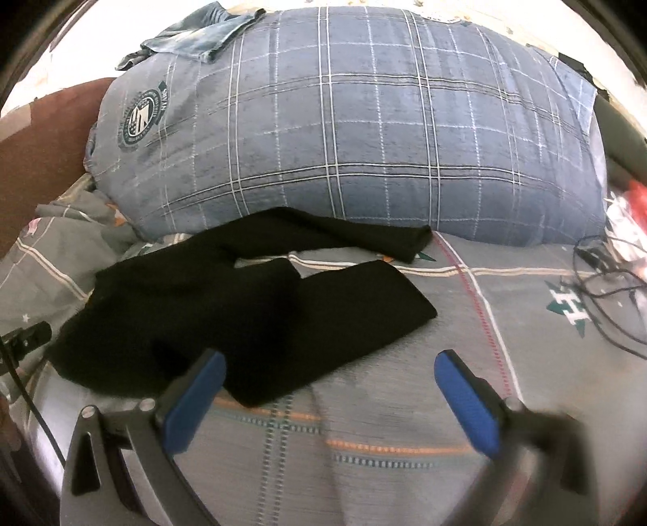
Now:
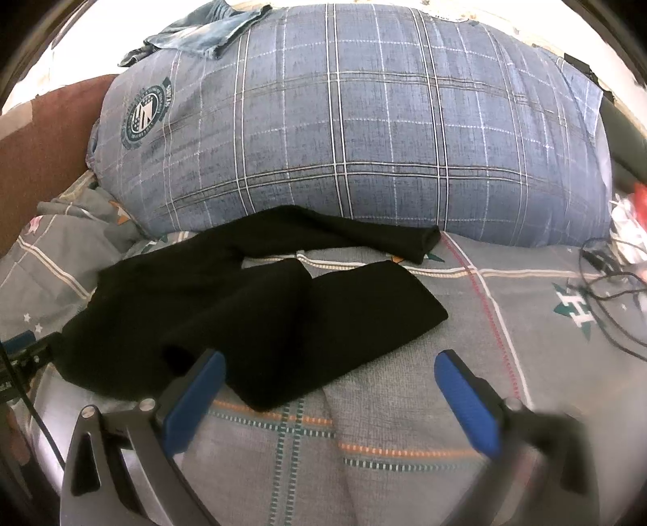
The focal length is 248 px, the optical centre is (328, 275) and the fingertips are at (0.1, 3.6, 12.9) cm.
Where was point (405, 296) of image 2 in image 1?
[395, 295]
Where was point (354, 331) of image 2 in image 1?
[342, 329]
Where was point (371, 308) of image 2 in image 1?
[360, 306]
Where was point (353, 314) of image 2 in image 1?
[342, 313]
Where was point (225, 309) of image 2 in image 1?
[215, 307]
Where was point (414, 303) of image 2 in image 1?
[403, 301]
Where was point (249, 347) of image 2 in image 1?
[238, 343]
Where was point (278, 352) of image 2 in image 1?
[267, 349]
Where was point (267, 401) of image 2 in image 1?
[256, 398]
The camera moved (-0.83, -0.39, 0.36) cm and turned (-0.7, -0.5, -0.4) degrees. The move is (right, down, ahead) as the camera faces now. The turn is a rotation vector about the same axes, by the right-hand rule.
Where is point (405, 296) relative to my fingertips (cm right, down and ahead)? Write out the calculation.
Match in image 1: (395, 295)
Lens distortion: small
With the camera's turn undone = (395, 295) rotated by (0.7, 0.5, 0.4) degrees = (397, 292)
Parallax in x = 397 - 405 = -8 px, too small to triangulate
Depth: about 22.6 cm
Right of the camera: about 7.3 cm
Down from the camera: about 2.0 cm
From the fingertips = (right, down, depth) - fingertips = (7.3, 2.0, 22.6) - (0.1, 3.6, 12.9) = (7.2, -1.6, 9.7) cm
Would the fingertips close on that exact spot? no
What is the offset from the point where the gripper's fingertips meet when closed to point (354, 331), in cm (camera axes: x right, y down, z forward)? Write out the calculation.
Match in image 1: (342, 329)
Lens distortion: small
With the camera's turn undone = (342, 329) rotated by (0.7, 0.5, 0.4) degrees = (344, 326)
Parallax in x = 344 - 354 = -10 px
Pixels from centre = 344 - 328 = 16 px
Depth = (focal length * move right - pixels from centre * move ahead) / parallax = (248 * (-0.83) - 16 * 0.36) / (-10) = (-205.84 - 5.76) / (-10) = -211.6 / (-10) = 21.2 cm
Right of the camera = (x - centre x) * depth / focal length = (354 - 328) * 21.2 / 248 = 2.2 cm
Down from the camera = (y - centre y) * depth / focal length = (331 - 275) * 21.2 / 248 = 4.8 cm
From the fingertips = (right, down, depth) - fingertips = (2.2, 4.8, 21.2) - (0.1, 3.6, 12.9) = (2.1, 1.2, 8.3) cm
Would the fingertips close on that exact spot? no
